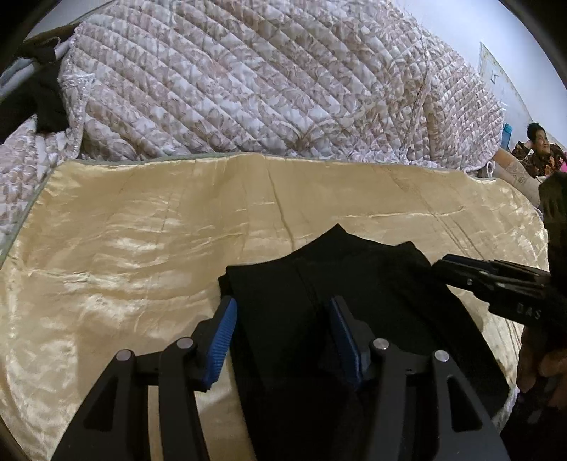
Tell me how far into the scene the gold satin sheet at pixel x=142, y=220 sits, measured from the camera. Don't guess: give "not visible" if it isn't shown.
225mm

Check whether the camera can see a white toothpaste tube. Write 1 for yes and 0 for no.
0

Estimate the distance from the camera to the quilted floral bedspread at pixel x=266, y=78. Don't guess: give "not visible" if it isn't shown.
326mm

